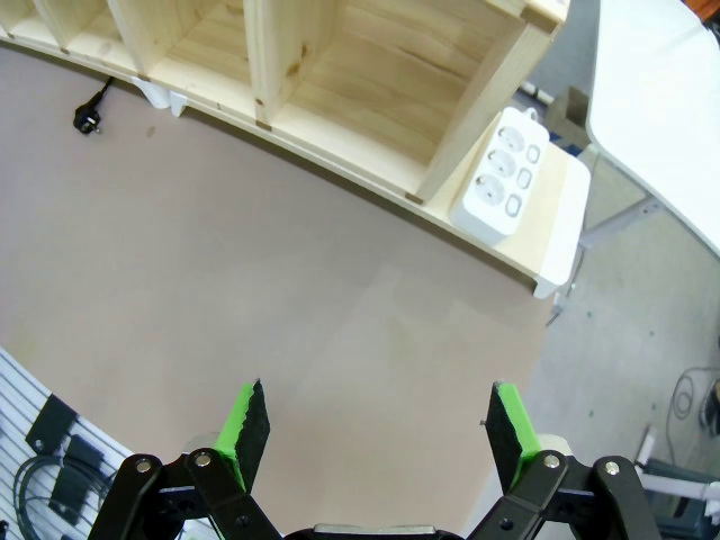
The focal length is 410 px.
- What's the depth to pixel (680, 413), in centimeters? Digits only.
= 151.2
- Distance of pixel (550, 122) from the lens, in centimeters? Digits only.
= 158.5
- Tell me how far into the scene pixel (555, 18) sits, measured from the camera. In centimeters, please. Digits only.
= 17.8
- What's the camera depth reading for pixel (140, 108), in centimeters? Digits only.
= 48.3
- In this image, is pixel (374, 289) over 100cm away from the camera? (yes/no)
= No
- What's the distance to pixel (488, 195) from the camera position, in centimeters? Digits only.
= 42.5
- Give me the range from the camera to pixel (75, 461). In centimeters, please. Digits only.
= 47.6
